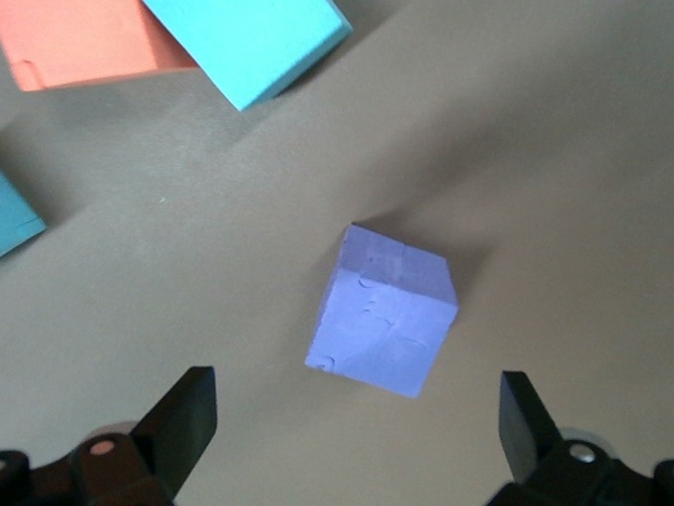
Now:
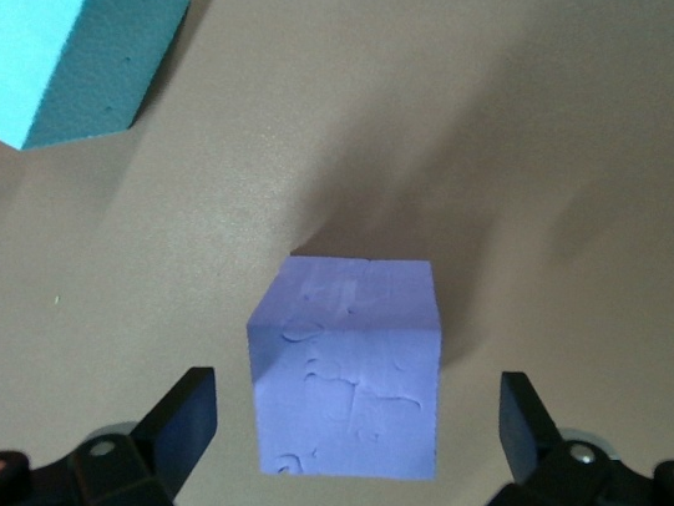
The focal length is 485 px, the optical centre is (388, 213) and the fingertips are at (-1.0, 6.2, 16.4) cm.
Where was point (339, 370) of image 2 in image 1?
[385, 313]
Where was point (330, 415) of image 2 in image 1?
[367, 339]
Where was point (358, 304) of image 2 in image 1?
[405, 275]
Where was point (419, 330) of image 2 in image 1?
[445, 303]
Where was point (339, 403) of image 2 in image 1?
[376, 333]
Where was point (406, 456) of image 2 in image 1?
[404, 378]
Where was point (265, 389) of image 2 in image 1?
[333, 311]
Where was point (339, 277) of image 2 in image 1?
[389, 251]
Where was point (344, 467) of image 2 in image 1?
[361, 375]
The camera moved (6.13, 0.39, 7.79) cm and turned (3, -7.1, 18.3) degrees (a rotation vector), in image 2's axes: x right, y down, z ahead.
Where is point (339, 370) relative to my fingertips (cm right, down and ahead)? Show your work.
Same point in image 1: (385, 313)
Lens distortion: small
With the camera's turn undone = (385, 313) rotated by (-3, 7.1, -18.3) degrees = (481, 327)
Disparity in x = 481 - 339 = 142 px
Pixels from centre = 481 - 388 = 93 px
Depth = (focal length * move right - pixels from centre * move ahead) / disparity = (485 * 6.13 - 93 * 7.79) / 142 = (2973.05 - 724.47) / 142 = 2248.58 / 142 = 15.8 cm
Right of the camera = (x - centre x) * depth / focal length = (339 - 388) * 15.8 / 485 = -1.6 cm
Down from the camera = (y - centre y) * depth / focal length = (370 - 213) * 15.8 / 485 = 5.1 cm
Offset = (right, down, depth) - fingertips = (-1.6, 5.1, 15.8) - (-1.0, 6.2, 16.4) = (-0.6, -1.1, -0.6) cm
Between the fingers? maybe
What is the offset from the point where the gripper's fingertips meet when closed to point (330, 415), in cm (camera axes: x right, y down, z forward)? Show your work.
Same point in image 1: (367, 339)
Lens distortion: small
With the camera's turn undone = (367, 339) rotated by (-3, 7.1, -18.3) degrees = (472, 358)
Disparity in x = 472 - 330 = 142 px
Pixels from centre = 472 - 388 = 84 px
Depth = (focal length * move right - pixels from centre * move ahead) / disparity = (485 * 6.13 - 84 * 7.79) / 142 = (2973.05 - 654.36) / 142 = 2318.69 / 142 = 16.3 cm
Right of the camera = (x - centre x) * depth / focal length = (330 - 388) * 16.3 / 485 = -1.9 cm
Down from the camera = (y - centre y) * depth / focal length = (415 - 213) * 16.3 / 485 = 6.8 cm
Offset = (right, down, depth) - fingertips = (-1.9, 6.8, 16.3) - (-1.0, 6.2, 16.4) = (-0.9, 0.6, -0.1) cm
Between the fingers? yes
